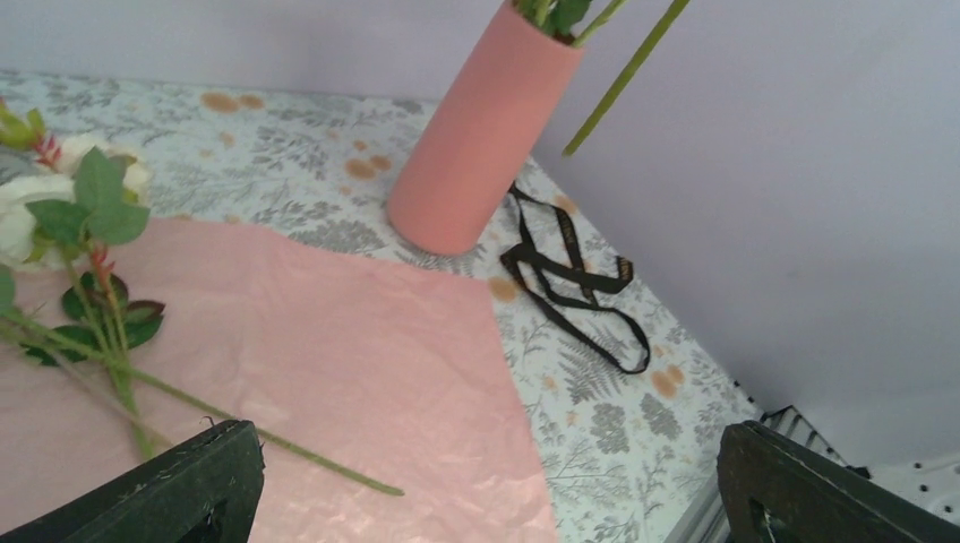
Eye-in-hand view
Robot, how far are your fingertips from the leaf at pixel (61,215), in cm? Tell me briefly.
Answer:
Around 41.4 cm to the leaf at pixel (61,215).
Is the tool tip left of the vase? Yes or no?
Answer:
no
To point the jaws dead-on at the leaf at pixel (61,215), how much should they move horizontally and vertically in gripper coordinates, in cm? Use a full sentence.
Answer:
It's 31.5 cm to the left and 4.3 cm down in the gripper's frame.
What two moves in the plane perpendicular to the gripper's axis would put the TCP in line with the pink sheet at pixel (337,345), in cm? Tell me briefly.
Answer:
Move 13.7 cm to the left and 17.9 cm down.
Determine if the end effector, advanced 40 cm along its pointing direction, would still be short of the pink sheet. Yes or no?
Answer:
no
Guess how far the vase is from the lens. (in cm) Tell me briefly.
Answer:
49.0 cm, roughly.
